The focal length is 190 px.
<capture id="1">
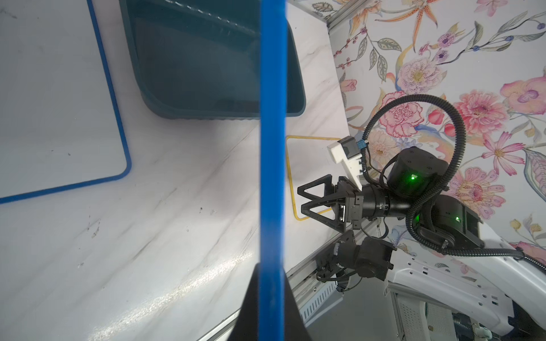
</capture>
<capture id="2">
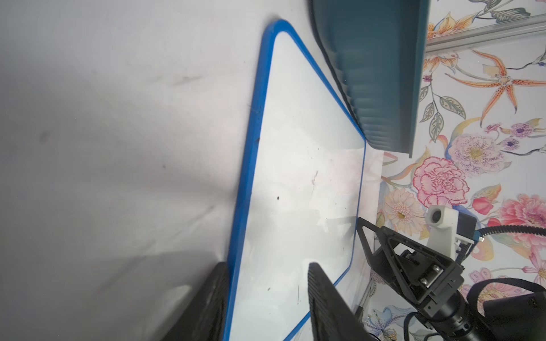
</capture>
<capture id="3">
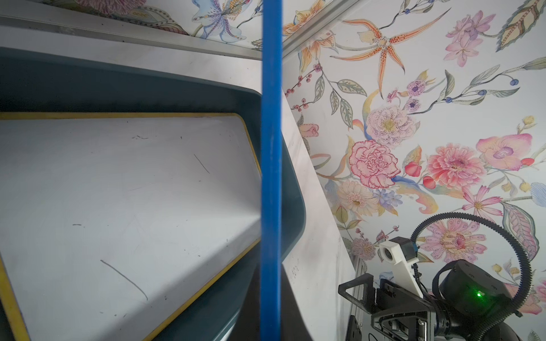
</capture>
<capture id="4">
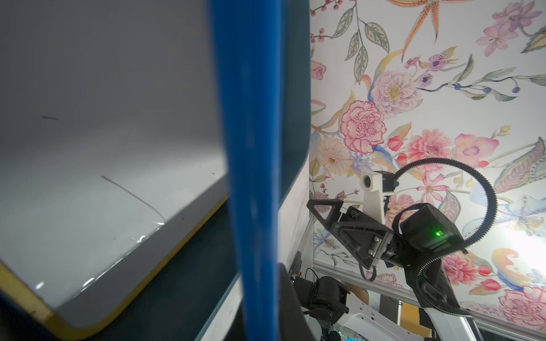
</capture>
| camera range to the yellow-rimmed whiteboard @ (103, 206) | 4.6 in |
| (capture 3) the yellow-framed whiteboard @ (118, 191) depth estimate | 7.7 in |
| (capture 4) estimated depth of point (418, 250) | 13.1 in |
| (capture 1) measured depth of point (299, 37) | 24.0 in |
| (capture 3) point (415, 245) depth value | 13.8 in |
